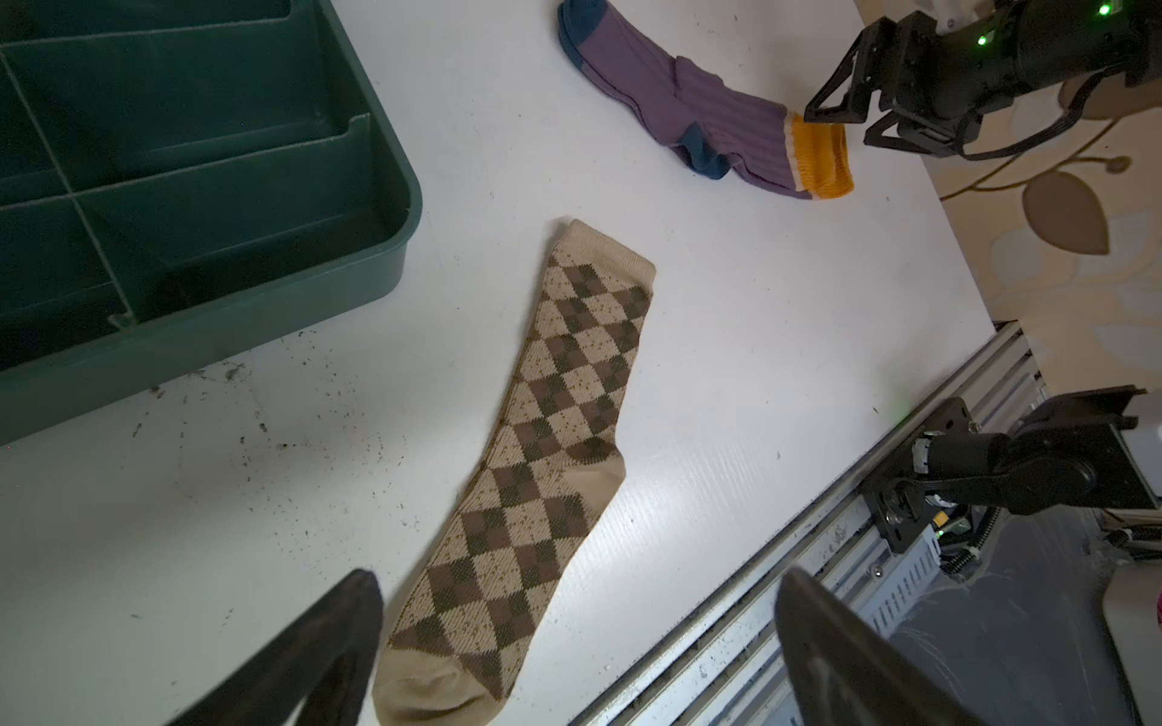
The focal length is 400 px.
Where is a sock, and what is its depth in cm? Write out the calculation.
Position in the image: (551, 472)
Opposite edges: (477, 472), (595, 522)
Size in pixels = √((595 - 477)² + (522 - 472)²) = 128 px
True size ≈ 8.4 cm
Distance = focal length · true size / size in pixels = 400 · 8.4 / 128 = 26.2 cm
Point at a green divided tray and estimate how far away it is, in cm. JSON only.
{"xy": [212, 187], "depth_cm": 18.2}
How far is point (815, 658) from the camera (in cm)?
7.9
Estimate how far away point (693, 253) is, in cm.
35.3
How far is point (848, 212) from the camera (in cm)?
44.8
